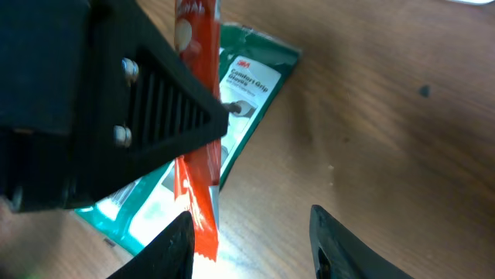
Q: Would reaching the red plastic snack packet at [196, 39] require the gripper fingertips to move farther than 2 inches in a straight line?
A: Yes.
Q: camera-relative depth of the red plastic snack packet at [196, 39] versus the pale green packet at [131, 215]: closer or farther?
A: Closer.
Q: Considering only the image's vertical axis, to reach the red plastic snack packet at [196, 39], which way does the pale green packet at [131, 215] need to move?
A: Up.
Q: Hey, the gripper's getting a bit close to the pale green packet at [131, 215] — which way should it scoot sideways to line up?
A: Left.
